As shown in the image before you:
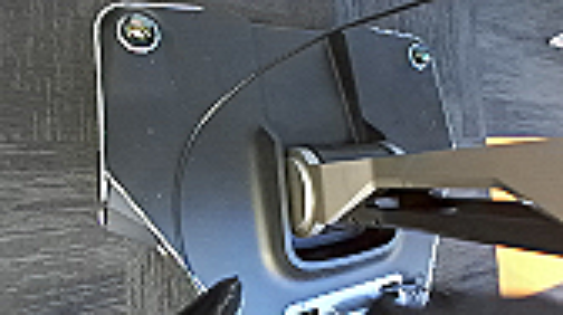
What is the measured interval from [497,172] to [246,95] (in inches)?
13.75

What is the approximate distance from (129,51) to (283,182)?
0.277m

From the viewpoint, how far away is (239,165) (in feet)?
1.440

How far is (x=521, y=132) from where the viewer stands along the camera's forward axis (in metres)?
1.240

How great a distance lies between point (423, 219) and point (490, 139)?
1.143m

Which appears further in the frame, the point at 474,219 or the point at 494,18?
the point at 494,18

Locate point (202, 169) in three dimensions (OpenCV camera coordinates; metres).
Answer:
(-0.104, 0.005, 0.419)

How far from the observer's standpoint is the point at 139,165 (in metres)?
0.388

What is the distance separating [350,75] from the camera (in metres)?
0.571

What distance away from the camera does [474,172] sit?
0.712ft

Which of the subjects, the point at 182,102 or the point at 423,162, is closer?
the point at 423,162

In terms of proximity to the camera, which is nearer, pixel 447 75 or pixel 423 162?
pixel 423 162

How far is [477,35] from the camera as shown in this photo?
1164mm

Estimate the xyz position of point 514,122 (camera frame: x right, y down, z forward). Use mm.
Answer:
(974, -178, 1229)

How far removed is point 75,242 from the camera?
0.610 metres

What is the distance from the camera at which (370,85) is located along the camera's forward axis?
0.578m

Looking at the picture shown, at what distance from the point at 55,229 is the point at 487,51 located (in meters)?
1.517

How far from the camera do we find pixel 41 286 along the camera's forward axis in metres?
0.585

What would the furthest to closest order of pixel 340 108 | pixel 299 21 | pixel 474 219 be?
pixel 299 21
pixel 340 108
pixel 474 219

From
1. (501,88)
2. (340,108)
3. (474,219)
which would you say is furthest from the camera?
(501,88)

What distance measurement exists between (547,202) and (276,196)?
11.63 inches

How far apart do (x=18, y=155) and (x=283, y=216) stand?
539 millimetres

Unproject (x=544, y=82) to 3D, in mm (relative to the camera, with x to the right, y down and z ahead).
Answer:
(1185, -371, 1326)
